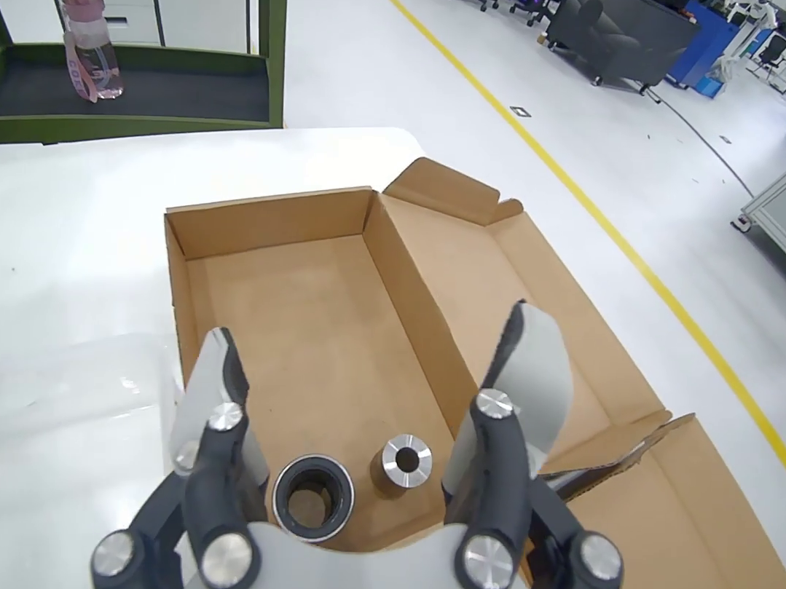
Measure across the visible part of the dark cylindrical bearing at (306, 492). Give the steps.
Physical span ≈ 5.1 cm
Edges: (279, 475), (348, 519)
Apparent span = √((348 - 279)² + (519 - 475)²) = 82 px
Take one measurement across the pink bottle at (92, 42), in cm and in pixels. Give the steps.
Physical span ≈ 9.1 cm
Edges: (66, 49), (110, 39)
Apparent span = √((110 - 66)² + (49 - 39)²) = 45 px
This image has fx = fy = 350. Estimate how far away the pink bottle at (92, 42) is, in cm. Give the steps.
Depth = focal length × physical span / apparent span = 350 × 9.1 / 45 = 70.8 cm
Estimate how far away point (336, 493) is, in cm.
23.2
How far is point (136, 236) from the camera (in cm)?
37.4
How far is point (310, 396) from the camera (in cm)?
31.7
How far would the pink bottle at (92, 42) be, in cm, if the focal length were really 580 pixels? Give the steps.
Depth = focal length × physical span / apparent span = 580 × 9.1 / 45 = 117.3 cm
